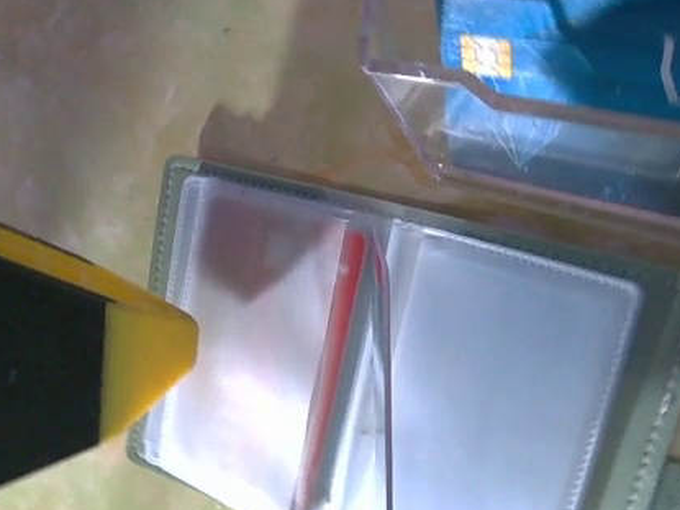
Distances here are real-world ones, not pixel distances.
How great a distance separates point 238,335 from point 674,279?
11.7cm

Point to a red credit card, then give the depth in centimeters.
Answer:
[335,359], 17.1 centimeters

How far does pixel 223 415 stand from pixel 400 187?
8.6cm

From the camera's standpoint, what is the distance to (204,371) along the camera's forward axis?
0.196m

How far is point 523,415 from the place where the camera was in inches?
5.70

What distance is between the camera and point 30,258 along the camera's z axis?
0.154m

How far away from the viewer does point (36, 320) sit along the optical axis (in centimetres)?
14.1

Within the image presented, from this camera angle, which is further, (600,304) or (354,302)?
(354,302)

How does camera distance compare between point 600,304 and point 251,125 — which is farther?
point 251,125

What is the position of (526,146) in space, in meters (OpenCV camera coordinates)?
(0.038, -0.022, 0.130)

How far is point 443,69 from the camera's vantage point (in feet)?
0.383

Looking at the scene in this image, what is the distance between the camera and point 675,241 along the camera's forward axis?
0.444ft

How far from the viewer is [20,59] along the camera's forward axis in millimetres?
258

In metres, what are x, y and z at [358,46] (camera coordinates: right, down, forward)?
(0.005, -0.056, 0.178)

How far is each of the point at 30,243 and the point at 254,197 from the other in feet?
0.198

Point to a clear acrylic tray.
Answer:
(507, 120)

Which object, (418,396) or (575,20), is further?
(418,396)

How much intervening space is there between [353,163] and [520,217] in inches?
1.97

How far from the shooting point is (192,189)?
202mm
